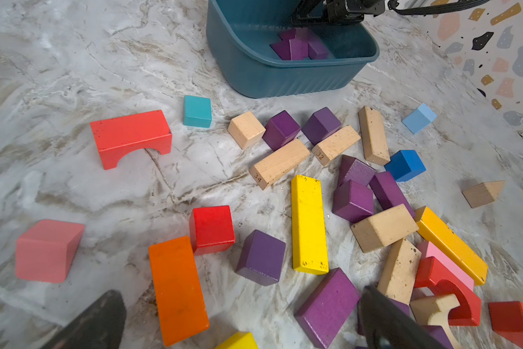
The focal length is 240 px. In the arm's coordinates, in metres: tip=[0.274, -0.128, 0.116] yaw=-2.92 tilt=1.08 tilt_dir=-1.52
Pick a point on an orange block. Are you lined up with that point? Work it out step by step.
Orange block: at (182, 311)
Where the gripper would land if it went straight down: (209, 309)
Error right in the image ~ -0.017 m
Error up in the image ~ -0.001 m
Image right, in the arm's axes = (cos(yaw), sin(yaw)) = (cos(-2.92), sin(-2.92)) = (-0.976, -0.220)
Image up, in the arm's axes = (-sin(yaw), cos(yaw)) = (0.220, -0.976)
Move = error right * image right + error up * image up = -0.017 * (-0.976, -0.220) + (-0.001) * (0.220, -0.976) = (0.016, 0.005) m
Goal = tip + move = (0.274, -0.128) + (0.016, 0.005) = (0.290, -0.123) m
Length of the move = sqrt(0.016**2 + 0.005**2) = 0.017 m
Lined up (within 0.02 m)? 0.017 < 0.02, so yes
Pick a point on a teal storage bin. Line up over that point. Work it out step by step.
Teal storage bin: at (252, 3)
Where the gripper would land if it went straight down: (209, 309)
Error right in the image ~ 0.029 m
Error up in the image ~ 0.358 m
Image right, in the arm's axes = (cos(yaw), sin(yaw)) = (cos(-2.92), sin(-2.92)) = (-0.976, -0.220)
Image up, in the arm's axes = (-sin(yaw), cos(yaw)) = (0.220, -0.976)
Move = error right * image right + error up * image up = 0.029 * (-0.976, -0.220) + 0.358 * (0.220, -0.976) = (0.050, -0.356) m
Goal = tip + move = (0.274, -0.128) + (0.050, -0.356) = (0.324, -0.484) m
Length of the move = sqrt(0.050**2 + (-0.356)**2) = 0.359 m
Lined up already (within 0.02 m)? 0.359 >= 0.02, so no
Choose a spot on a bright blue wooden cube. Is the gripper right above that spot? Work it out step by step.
Bright blue wooden cube: at (405, 166)
Where the gripper would land if it went straight down: (209, 309)
Error right in the image ~ 0.235 m
Error up in the image ~ 0.149 m
Image right, in the arm's axes = (cos(yaw), sin(yaw)) = (cos(-2.92), sin(-2.92)) = (-0.976, -0.220)
Image up, in the arm's axes = (-sin(yaw), cos(yaw)) = (0.220, -0.976)
Move = error right * image right + error up * image up = 0.235 * (-0.976, -0.220) + 0.149 * (0.220, -0.976) = (-0.197, -0.197) m
Goal = tip + move = (0.274, -0.128) + (-0.197, -0.197) = (0.077, -0.325) m
Length of the move = sqrt((-0.197)**2 + (-0.197)**2) = 0.279 m
Lined up (within 0.02 m)? 0.279 >= 0.02, so no
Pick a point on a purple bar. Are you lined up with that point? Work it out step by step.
Purple bar: at (321, 317)
Where the gripper would land if it went straight down: (209, 309)
Error right in the image ~ 0.095 m
Error up in the image ~ -0.002 m
Image right, in the arm's axes = (cos(yaw), sin(yaw)) = (cos(-2.92), sin(-2.92)) = (-0.976, -0.220)
Image up, in the arm's axes = (-sin(yaw), cos(yaw)) = (0.220, -0.976)
Move = error right * image right + error up * image up = 0.095 * (-0.976, -0.220) + (-0.002) * (0.220, -0.976) = (-0.093, -0.019) m
Goal = tip + move = (0.274, -0.128) + (-0.093, -0.019) = (0.181, -0.147) m
Length of the move = sqrt((-0.093)**2 + (-0.019)**2) = 0.095 m
Lined up (within 0.02 m)? 0.095 >= 0.02, so no
